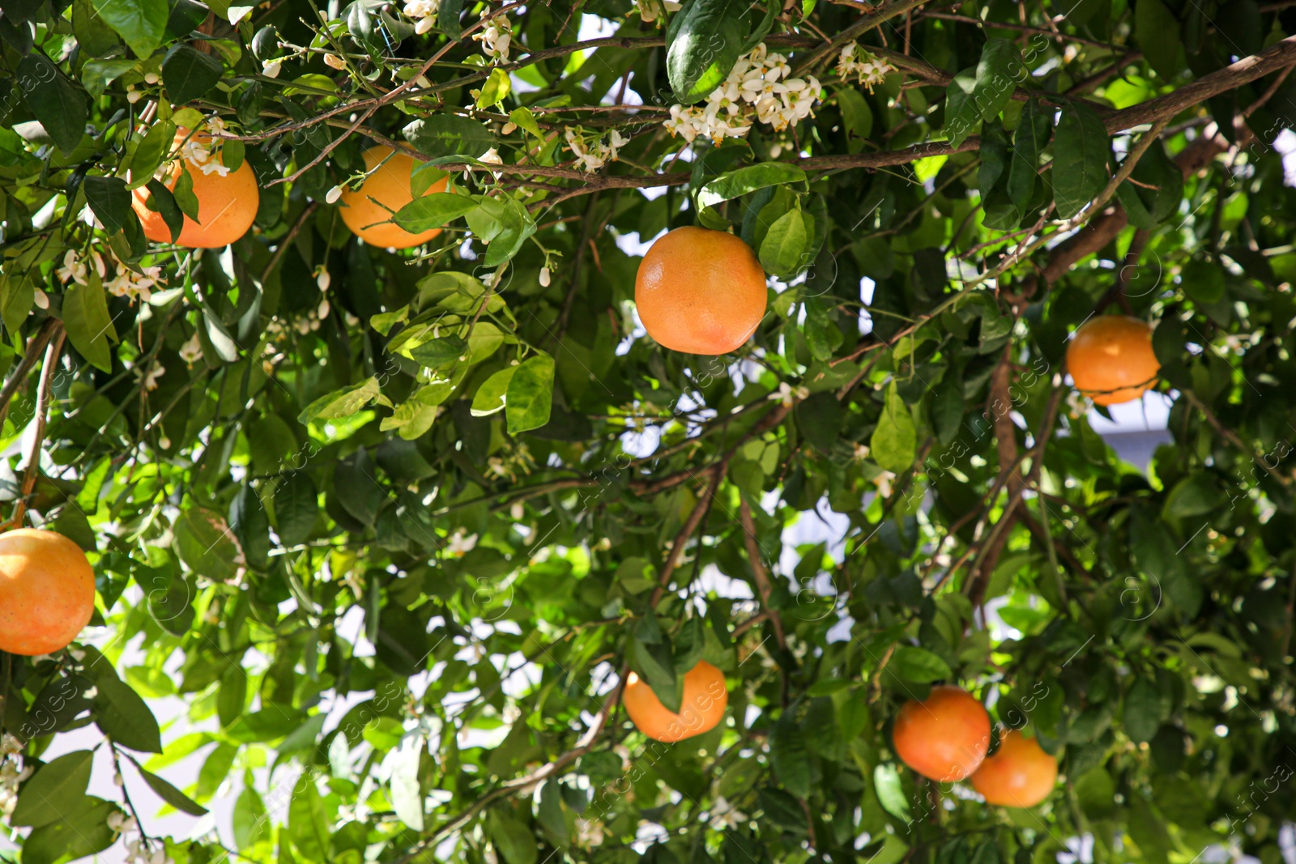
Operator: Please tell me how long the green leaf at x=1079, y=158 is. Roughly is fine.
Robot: approximately 80 mm
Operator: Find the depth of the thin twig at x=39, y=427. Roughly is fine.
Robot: approximately 1077 mm
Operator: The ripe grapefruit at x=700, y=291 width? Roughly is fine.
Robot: approximately 96 mm
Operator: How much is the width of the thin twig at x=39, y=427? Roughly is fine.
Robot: approximately 7 mm
